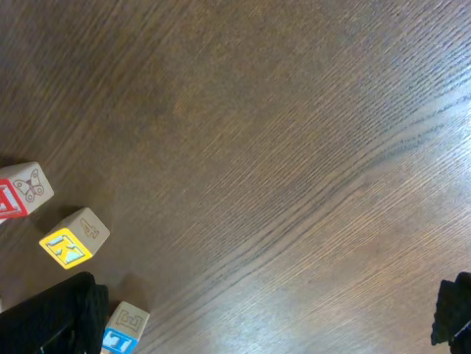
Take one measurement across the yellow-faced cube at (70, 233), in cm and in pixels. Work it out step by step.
Actual size ≈ 3.4 cm
Edge pixels: (60, 222), (91, 255)
Size in pixels = √((91 − 60)² + (255 − 222)²) = 45 px
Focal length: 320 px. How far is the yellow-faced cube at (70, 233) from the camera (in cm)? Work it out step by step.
Depth = focal length × actual size / size in pixels = 320 × 3.4 / 45 = 24.2 cm
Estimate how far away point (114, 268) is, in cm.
28.5
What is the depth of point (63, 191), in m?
0.252
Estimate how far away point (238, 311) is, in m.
0.300
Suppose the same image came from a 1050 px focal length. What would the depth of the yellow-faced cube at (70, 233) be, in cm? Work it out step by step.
Depth = focal length × actual size / size in pixels = 1050 × 3.4 / 45 = 79.3 cm
